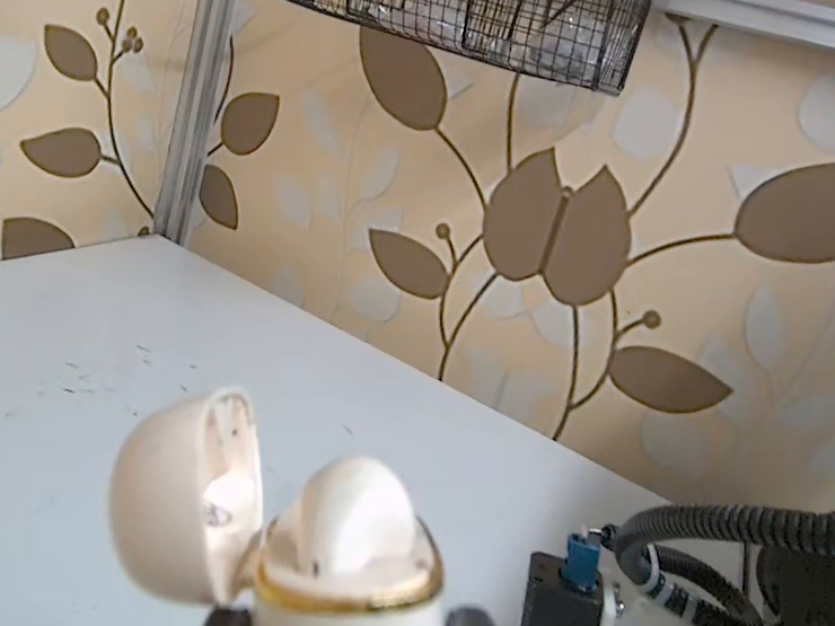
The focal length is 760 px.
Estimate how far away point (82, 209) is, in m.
0.875
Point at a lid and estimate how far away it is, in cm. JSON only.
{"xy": [190, 460], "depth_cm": 9.0}
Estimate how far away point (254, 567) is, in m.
0.088
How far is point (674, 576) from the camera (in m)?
0.328
